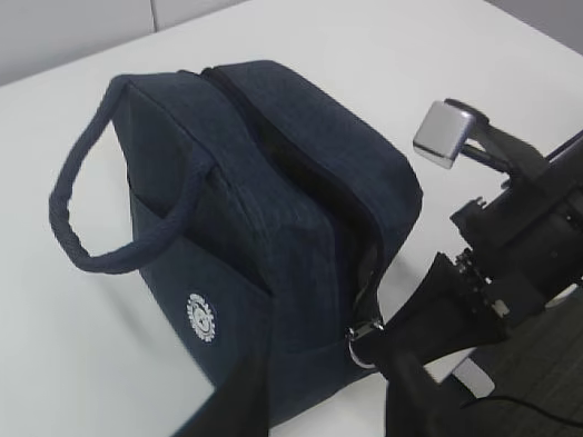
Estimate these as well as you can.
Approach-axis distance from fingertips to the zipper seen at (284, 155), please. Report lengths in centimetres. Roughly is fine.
21 cm.
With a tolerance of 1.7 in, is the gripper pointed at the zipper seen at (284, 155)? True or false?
True.
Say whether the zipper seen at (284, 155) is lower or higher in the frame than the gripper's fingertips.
Higher.
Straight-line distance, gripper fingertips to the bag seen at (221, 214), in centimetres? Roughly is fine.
20 cm.
